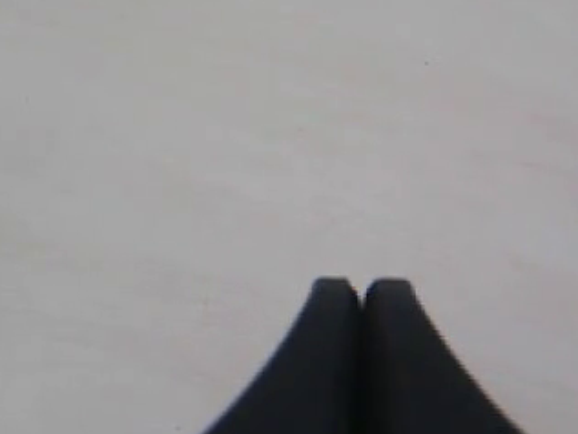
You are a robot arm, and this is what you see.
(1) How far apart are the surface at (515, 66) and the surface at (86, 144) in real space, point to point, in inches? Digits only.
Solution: 9
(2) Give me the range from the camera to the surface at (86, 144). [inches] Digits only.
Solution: 16
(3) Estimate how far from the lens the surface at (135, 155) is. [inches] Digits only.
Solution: 16
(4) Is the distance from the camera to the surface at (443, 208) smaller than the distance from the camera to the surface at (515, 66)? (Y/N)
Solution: Y
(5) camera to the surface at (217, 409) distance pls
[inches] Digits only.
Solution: 14
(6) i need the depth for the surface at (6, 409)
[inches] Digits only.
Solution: 13
